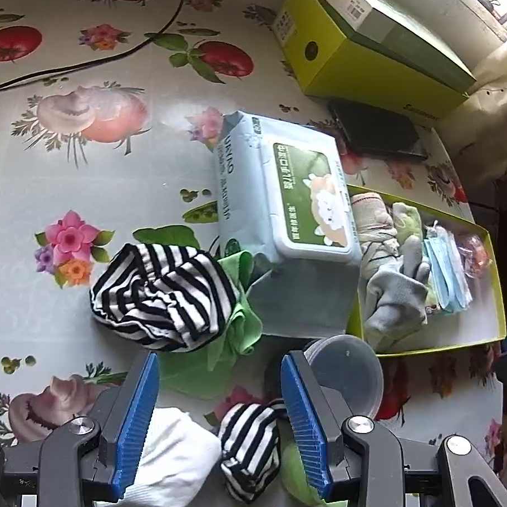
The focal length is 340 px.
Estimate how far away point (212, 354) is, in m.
0.219
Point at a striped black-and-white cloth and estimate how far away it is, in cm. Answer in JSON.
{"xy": [162, 297], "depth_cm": 20.9}
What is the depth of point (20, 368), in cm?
19.9
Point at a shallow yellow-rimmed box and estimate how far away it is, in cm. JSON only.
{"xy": [480, 325], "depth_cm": 35.3}
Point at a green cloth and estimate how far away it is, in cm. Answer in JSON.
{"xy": [202, 372], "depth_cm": 23.4}
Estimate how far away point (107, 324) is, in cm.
21.7
